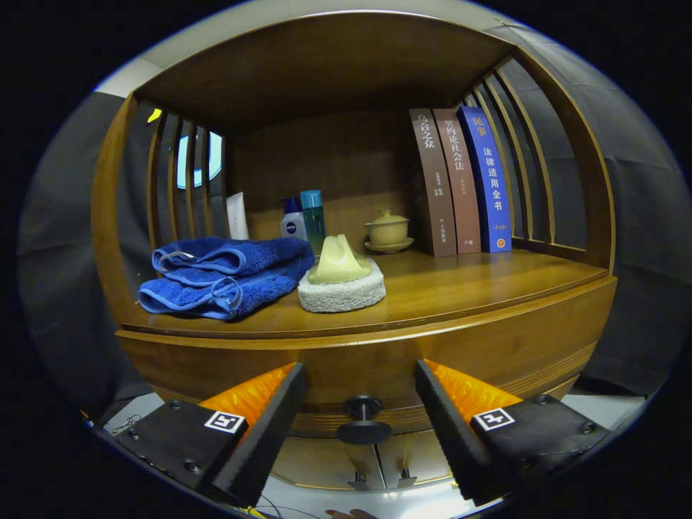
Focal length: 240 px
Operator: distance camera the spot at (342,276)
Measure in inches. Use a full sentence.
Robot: From the look of it, the spot at (342,276) is 7.1 inches from the camera.
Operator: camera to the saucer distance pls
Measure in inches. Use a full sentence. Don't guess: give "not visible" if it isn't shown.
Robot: The saucer has a depth from the camera of 14.9 inches.
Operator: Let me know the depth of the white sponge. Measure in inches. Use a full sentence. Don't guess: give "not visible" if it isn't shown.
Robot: Relative to the camera, the white sponge sits at a depth of 6.7 inches.
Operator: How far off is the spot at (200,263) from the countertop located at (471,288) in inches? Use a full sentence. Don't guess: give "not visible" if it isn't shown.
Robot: The countertop located at (471,288) and the spot at (200,263) are 10.6 inches apart.
